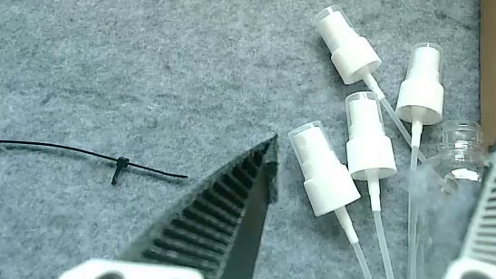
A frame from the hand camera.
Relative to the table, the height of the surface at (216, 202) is 9.9 cm.
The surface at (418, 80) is 1.8 cm above the table.
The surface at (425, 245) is 0.0 cm above the table.
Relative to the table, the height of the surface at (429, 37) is 0.0 cm.
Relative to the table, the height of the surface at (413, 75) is 1.5 cm.
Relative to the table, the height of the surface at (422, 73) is 1.8 cm.
